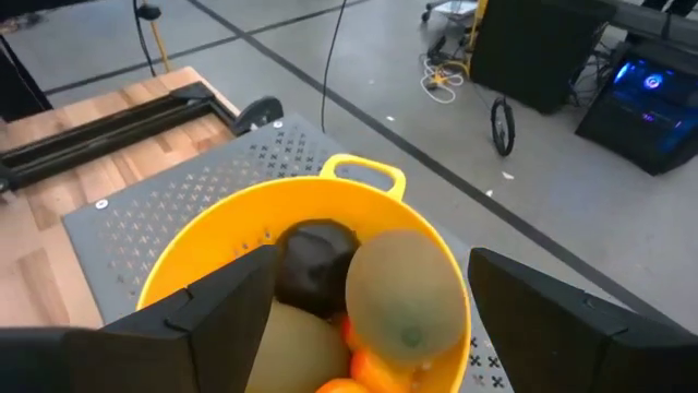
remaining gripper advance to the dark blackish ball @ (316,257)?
7.0 centimetres
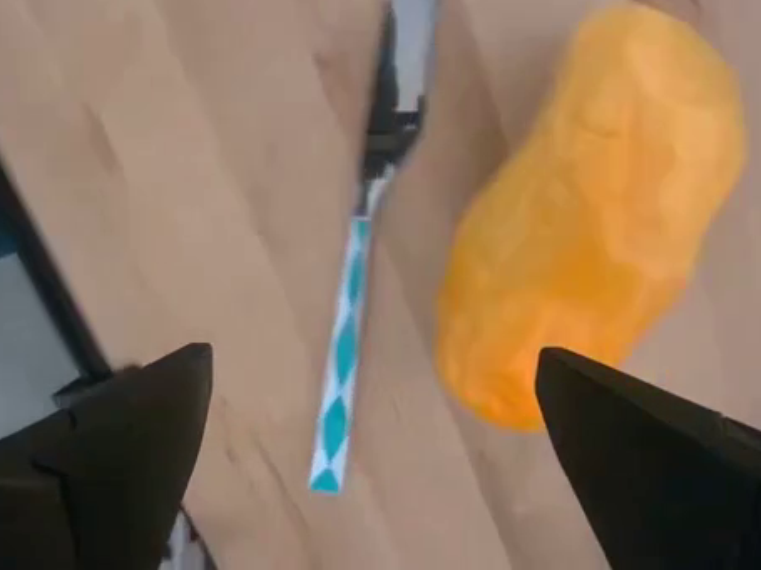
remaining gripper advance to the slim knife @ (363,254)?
8.9 centimetres
